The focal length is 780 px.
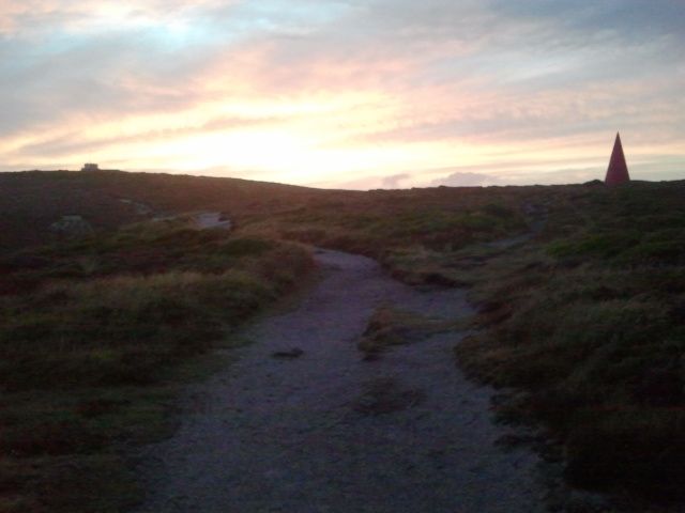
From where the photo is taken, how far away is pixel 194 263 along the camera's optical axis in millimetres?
24078

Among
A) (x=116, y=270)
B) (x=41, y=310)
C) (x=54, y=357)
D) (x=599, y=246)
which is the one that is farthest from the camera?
(x=116, y=270)

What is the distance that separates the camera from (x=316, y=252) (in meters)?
30.5

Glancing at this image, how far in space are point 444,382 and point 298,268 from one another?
13026 millimetres

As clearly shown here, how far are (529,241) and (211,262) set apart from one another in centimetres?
1247

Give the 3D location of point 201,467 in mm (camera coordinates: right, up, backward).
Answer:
(-1491, -2239, -8258)

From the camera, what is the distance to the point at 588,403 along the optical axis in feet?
27.6

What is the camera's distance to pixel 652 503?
6.30 metres

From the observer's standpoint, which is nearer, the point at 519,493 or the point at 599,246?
the point at 519,493

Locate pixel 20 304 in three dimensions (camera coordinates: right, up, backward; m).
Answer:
(-7.61, -1.13, -18.44)

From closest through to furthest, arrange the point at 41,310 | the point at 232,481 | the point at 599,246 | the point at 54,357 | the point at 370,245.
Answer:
the point at 232,481, the point at 54,357, the point at 41,310, the point at 599,246, the point at 370,245

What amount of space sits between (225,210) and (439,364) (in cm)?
5074

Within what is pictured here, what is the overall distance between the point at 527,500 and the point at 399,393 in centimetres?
403

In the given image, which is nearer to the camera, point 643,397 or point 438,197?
point 643,397

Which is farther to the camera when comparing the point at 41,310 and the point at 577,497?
the point at 41,310

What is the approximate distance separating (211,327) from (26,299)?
6.39 meters

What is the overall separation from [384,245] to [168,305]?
15.2 meters

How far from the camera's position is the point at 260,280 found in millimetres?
20156

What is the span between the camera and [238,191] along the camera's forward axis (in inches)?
3009

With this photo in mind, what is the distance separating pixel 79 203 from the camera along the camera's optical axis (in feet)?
214

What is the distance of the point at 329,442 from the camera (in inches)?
353

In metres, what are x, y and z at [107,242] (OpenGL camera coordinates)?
(-11.09, 0.68, -36.81)

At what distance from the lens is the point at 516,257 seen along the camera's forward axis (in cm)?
2444
